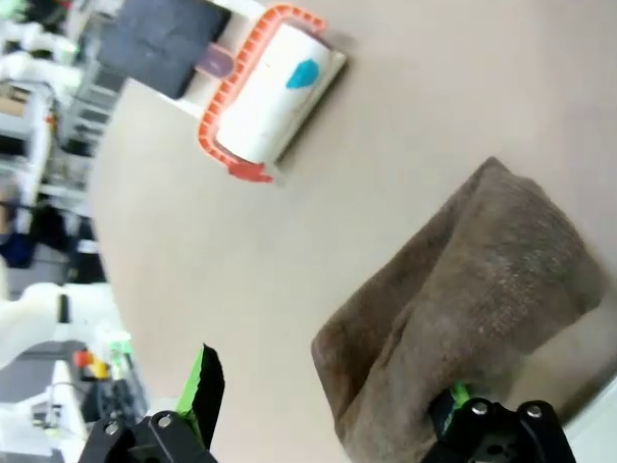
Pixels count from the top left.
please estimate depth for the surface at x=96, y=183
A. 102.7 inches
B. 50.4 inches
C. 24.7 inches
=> C
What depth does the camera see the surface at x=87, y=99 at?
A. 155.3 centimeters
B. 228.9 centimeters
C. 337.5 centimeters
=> A
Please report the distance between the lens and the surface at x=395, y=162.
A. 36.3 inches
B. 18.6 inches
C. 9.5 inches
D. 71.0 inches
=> C
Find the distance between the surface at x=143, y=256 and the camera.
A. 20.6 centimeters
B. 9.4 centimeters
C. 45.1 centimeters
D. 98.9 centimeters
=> C
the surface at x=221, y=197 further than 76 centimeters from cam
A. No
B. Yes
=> A
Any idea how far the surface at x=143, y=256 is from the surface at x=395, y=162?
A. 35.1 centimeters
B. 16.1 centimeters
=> A
